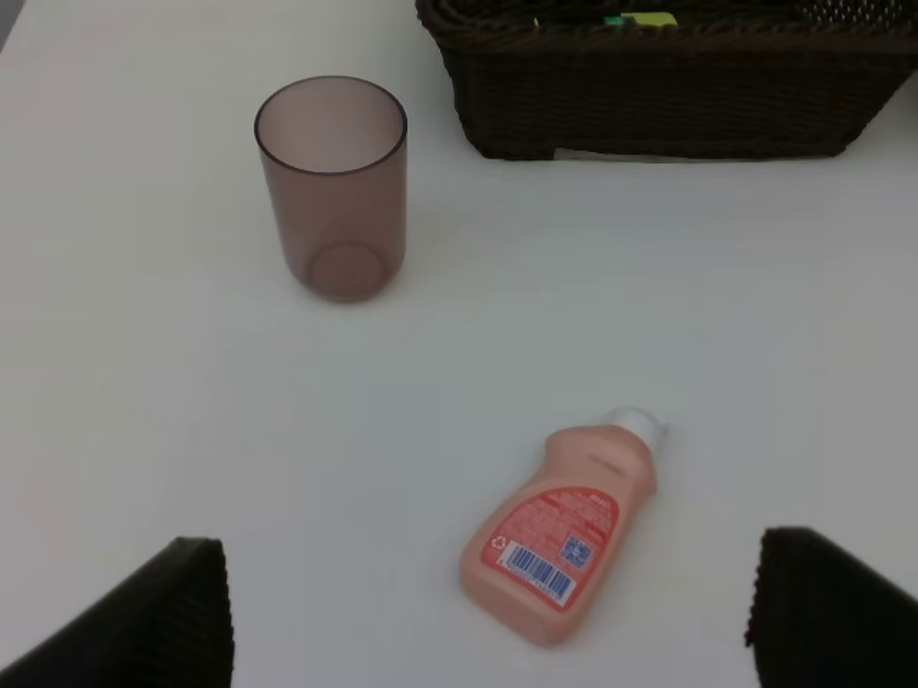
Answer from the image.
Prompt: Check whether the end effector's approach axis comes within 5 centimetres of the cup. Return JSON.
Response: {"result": false}

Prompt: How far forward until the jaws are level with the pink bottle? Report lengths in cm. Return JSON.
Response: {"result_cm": 20.2}

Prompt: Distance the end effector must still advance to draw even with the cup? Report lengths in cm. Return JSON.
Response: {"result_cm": 27.9}

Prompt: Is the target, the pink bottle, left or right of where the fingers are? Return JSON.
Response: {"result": "right"}

